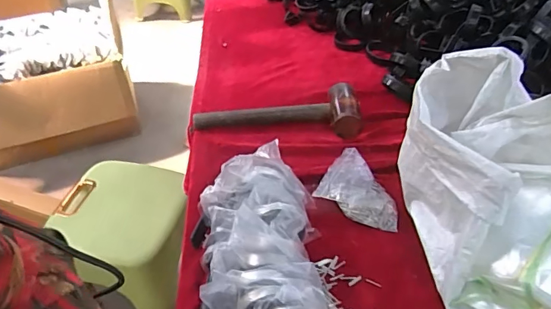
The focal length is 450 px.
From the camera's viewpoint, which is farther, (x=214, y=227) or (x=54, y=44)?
(x=54, y=44)

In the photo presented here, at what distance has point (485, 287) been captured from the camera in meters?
0.52

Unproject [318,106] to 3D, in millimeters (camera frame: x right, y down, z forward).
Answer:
(74, -83, 782)

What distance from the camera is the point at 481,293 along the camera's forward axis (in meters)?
0.52

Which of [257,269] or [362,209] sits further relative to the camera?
[362,209]

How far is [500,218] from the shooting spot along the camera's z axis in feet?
1.65

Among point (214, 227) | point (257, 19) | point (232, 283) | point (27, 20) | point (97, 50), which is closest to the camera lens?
point (232, 283)

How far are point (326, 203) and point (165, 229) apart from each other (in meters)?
0.49

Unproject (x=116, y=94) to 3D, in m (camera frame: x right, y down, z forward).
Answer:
(-0.605, -0.230, 1.711)

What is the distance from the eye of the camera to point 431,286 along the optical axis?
56.4cm

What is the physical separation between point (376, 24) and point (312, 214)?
1.778 ft

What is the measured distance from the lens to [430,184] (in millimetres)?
603

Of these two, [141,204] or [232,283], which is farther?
[141,204]

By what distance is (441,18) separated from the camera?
929 millimetres

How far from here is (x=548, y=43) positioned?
0.81 metres

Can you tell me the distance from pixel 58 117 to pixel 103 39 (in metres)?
0.35

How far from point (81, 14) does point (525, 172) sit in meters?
1.88

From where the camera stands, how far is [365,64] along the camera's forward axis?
0.96 metres

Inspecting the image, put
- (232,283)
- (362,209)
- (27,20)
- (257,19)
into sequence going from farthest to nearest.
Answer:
(27,20) > (257,19) > (362,209) > (232,283)

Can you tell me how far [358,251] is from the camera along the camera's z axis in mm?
607

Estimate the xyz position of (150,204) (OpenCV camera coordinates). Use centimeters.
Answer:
(-29.7, 11.9, 106.9)

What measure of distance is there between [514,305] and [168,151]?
169.5 cm

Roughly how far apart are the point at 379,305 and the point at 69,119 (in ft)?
5.00
